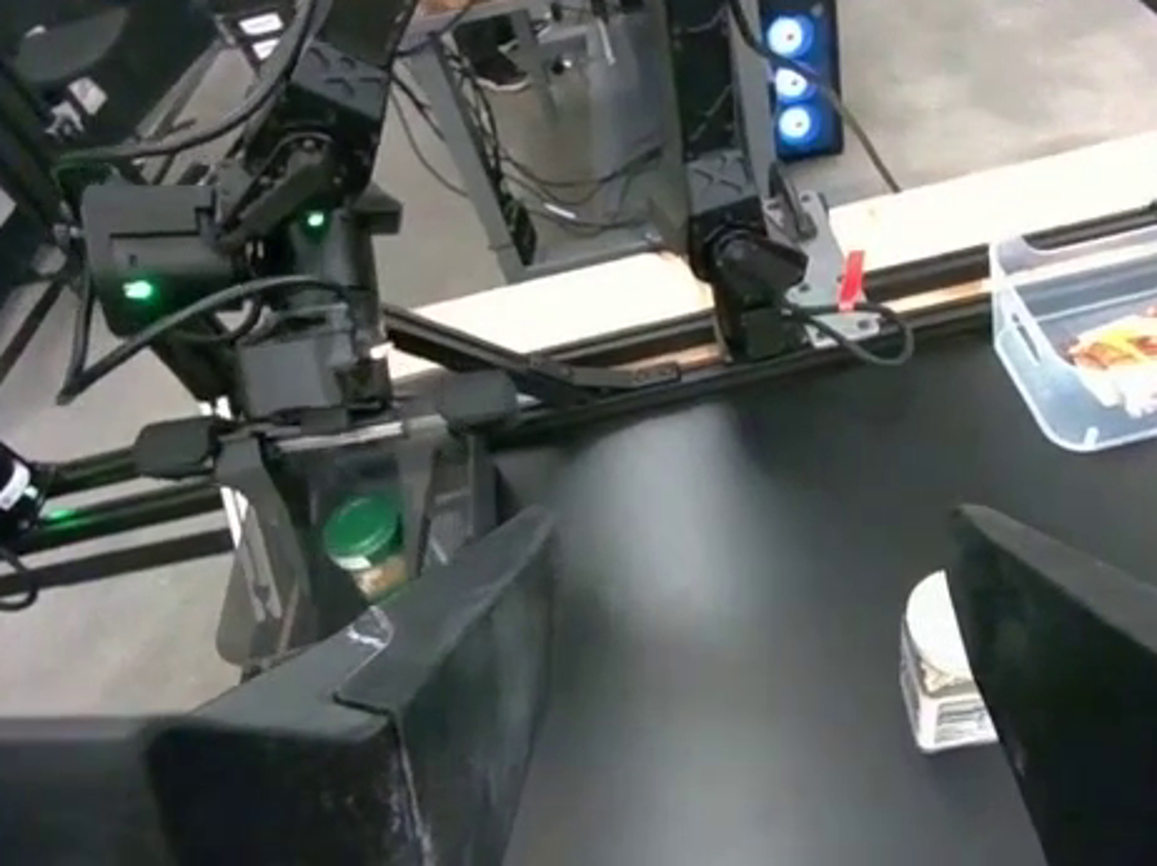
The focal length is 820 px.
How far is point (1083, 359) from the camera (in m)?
0.548
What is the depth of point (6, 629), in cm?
165.9
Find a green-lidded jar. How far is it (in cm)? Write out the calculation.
Location: (364, 551)
Edges: (327, 552), (402, 545)
Apparent span = √((402 − 327)² + (552 − 545)²) = 75 px
Actual span ≈ 4.1 cm
Distance = focal length × actual span / apparent span = 820 × 4.1 / 75 = 44.8 cm
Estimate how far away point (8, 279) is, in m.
2.566
